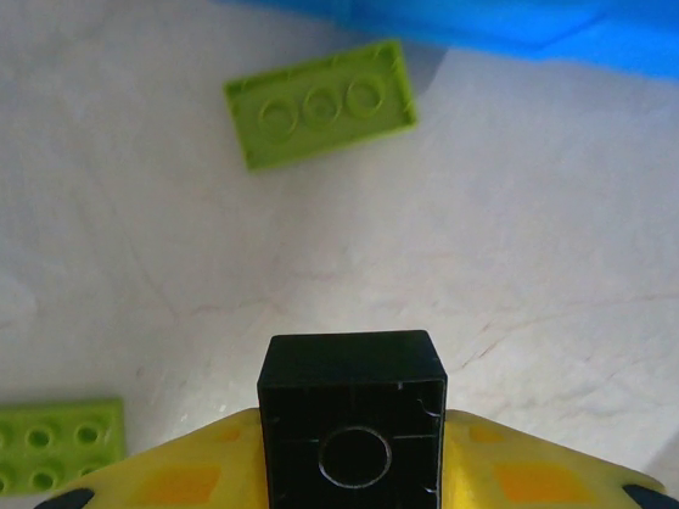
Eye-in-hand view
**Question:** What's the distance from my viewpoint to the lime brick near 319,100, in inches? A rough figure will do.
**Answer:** 7 inches

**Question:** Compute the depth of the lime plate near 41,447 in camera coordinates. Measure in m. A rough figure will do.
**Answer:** 0.17 metres

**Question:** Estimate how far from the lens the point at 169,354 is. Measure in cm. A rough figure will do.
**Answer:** 18 centimetres

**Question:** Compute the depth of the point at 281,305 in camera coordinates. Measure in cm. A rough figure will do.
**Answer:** 19 centimetres

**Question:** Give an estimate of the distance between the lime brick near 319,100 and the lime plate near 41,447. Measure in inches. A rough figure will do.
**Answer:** 6 inches

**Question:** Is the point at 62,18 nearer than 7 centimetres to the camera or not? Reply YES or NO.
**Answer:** NO

